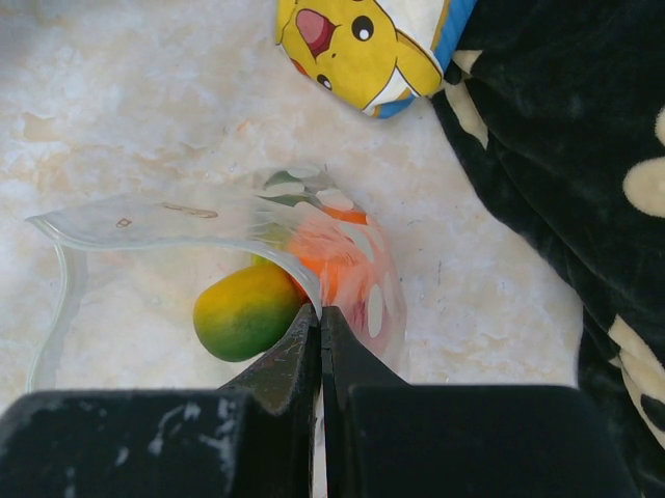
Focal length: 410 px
**Give me the range from the camera to the point at x=61, y=61. Measure in inches.**
15.5

**Estimate the distance between the camera and the point at x=61, y=128. Measure in inches.**
15.2

**Which is nearer to us in this shot, the point at x=135, y=267 or the point at x=629, y=335?**
point at x=629, y=335

**What is the distance between the camera and the point at x=502, y=352? Measure in inches.**
15.7

**Is the point at x=538, y=221 less than 10 inches out from the lens?**
No

**Estimate the real-world distance between the point at x=502, y=352 and the point at x=61, y=128. Measure in inches.**
18.9

